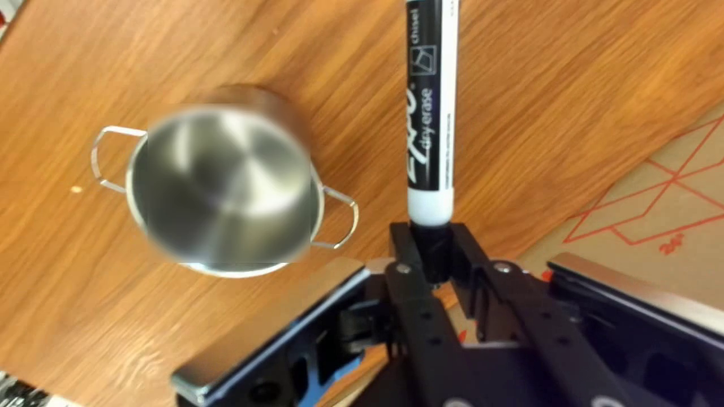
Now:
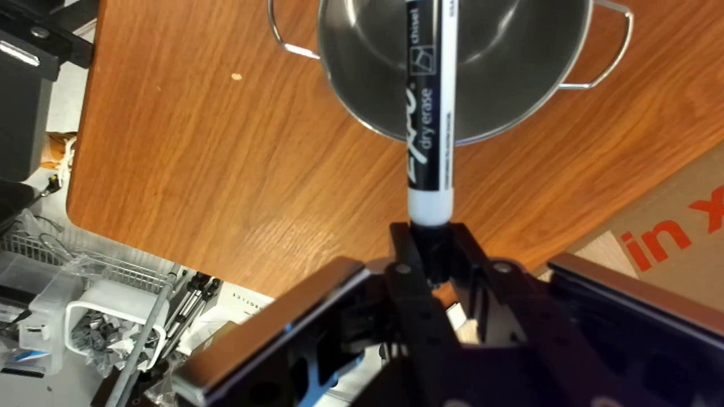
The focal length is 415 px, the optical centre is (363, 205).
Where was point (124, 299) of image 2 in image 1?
out of view
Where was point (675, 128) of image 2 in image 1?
hidden
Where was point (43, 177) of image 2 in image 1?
out of view
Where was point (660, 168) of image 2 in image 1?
hidden
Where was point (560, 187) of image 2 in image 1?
hidden
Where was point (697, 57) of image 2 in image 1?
hidden
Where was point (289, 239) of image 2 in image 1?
[107, 342]
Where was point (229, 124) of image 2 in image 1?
[62, 227]
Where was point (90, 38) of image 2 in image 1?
out of view
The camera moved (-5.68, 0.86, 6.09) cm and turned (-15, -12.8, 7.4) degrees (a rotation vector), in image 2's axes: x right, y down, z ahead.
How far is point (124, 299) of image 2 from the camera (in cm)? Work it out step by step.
Match in image 1: out of view, so can't triangulate
Estimated depth ≈ 133.6 cm
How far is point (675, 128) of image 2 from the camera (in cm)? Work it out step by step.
Match in image 1: hidden, so can't triangulate
Estimated depth ≈ 25.0 cm
